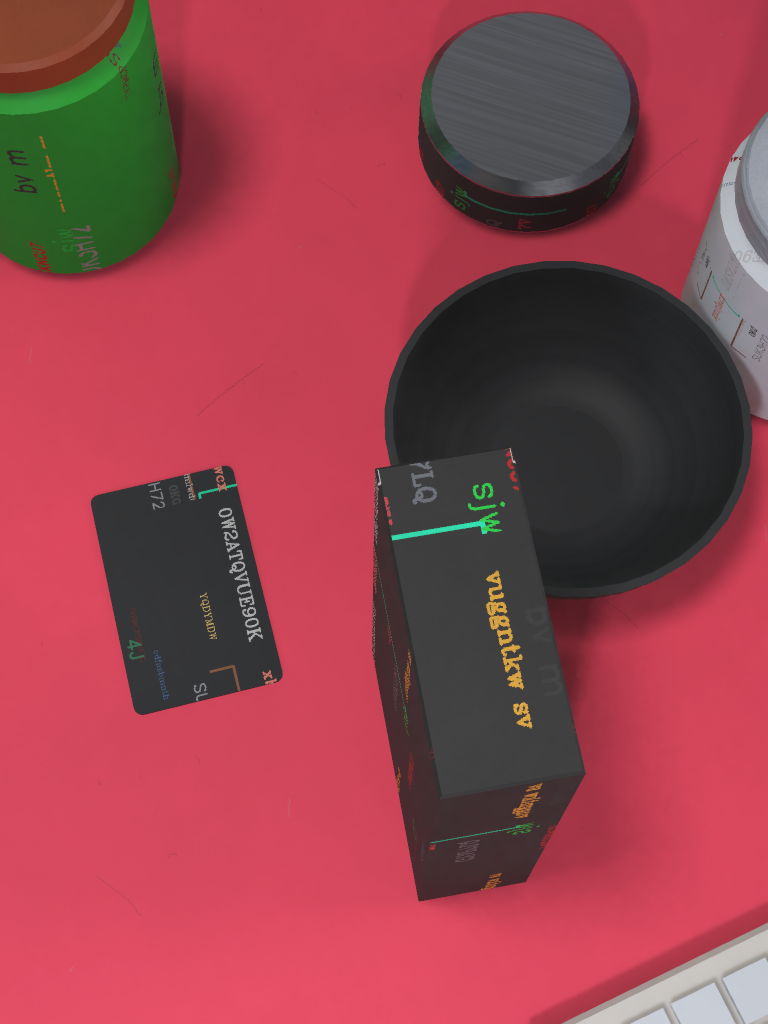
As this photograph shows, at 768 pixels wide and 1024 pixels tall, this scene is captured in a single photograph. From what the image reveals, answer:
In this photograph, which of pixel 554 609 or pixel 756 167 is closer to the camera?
pixel 756 167

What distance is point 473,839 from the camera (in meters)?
0.48

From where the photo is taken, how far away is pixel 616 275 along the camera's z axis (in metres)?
0.62

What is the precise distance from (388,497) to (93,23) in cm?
20.6

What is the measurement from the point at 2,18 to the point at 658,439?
27.4cm

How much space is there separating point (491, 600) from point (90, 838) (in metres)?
0.21

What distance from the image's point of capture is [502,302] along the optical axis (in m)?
0.63

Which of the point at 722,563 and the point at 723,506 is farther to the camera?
the point at 722,563

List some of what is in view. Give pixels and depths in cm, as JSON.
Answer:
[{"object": "can", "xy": [527, 121], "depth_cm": 65.2}, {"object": "bowl", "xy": [582, 416], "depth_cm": 64.2}]

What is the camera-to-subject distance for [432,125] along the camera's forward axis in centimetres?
65.3

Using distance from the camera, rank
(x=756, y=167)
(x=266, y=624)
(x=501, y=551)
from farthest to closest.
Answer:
(x=266, y=624) > (x=756, y=167) > (x=501, y=551)

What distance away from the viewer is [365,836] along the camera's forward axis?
58.7 centimetres

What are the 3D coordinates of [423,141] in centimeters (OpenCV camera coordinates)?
(1.5, -14.5, 66.7)

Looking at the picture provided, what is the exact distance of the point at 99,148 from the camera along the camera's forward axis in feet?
1.94

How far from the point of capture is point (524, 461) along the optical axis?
2.082ft

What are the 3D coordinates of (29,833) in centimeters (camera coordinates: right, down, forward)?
(-12.2, 11.1, 58.6)

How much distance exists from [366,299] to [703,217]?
139 millimetres

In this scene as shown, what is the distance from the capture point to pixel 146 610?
0.61 metres
